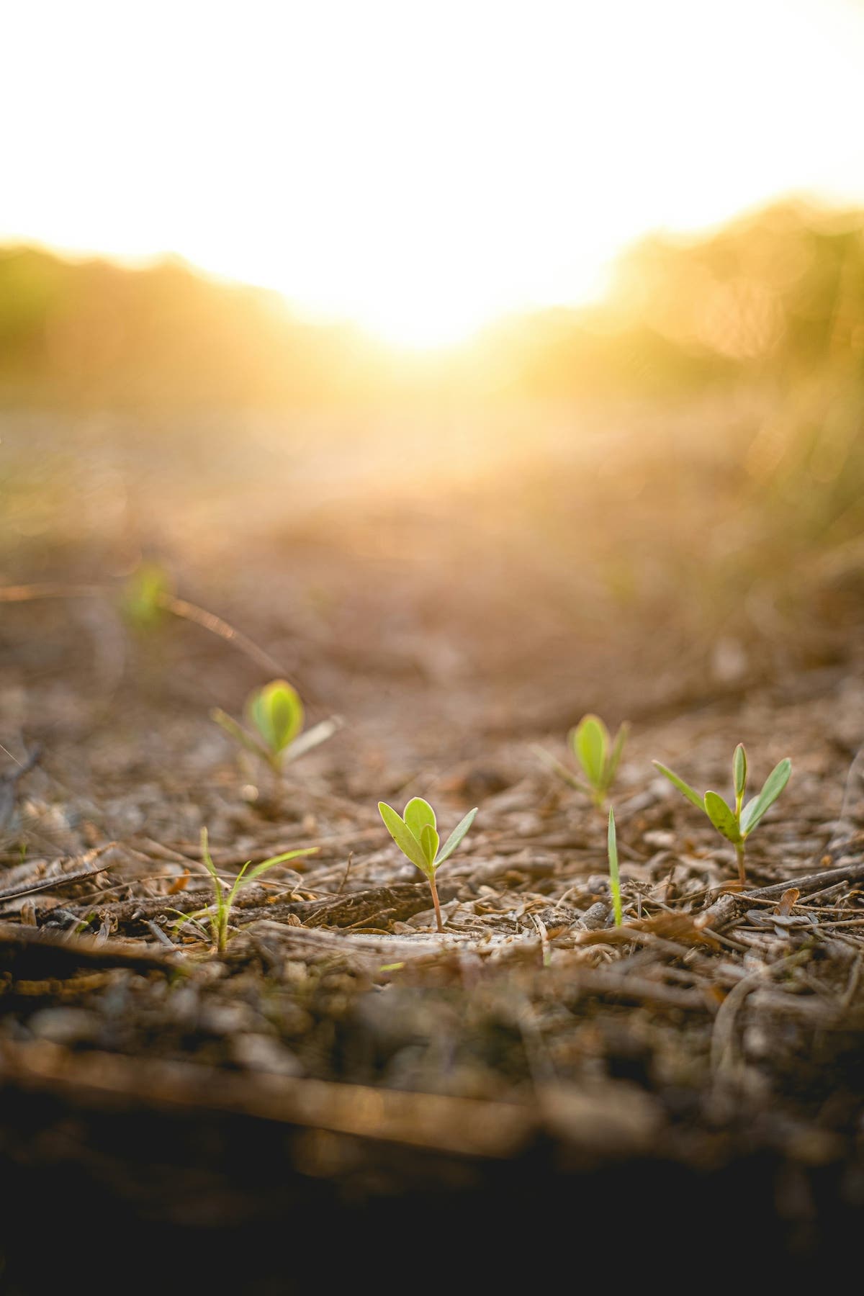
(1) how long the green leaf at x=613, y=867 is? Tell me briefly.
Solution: About 0.027 m.
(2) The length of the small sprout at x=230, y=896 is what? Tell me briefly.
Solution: I'd guess 0.036 m.
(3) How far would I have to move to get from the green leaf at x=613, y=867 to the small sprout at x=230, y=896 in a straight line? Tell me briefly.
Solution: About 0.090 m.
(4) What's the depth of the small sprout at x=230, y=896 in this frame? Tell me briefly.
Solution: 0.195 m.
